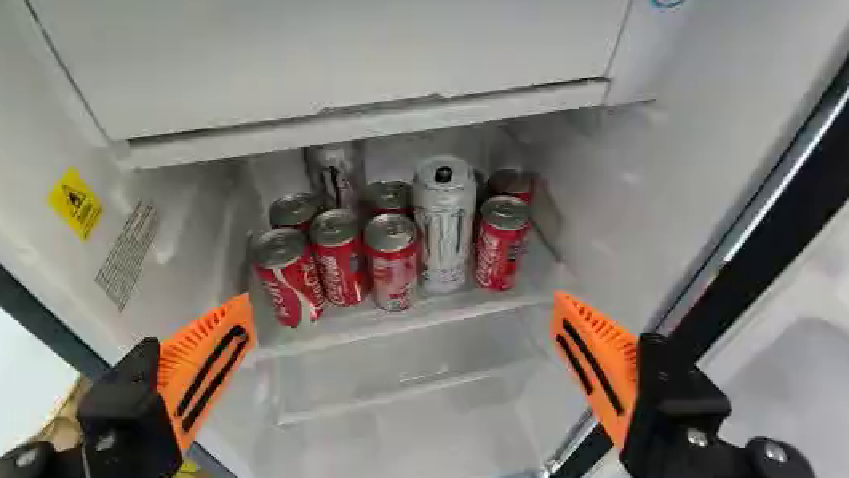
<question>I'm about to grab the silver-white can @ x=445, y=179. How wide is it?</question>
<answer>58 millimetres.</answer>
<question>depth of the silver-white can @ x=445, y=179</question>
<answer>372 millimetres.</answer>
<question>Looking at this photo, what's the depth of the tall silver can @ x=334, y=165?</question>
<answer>432 millimetres.</answer>
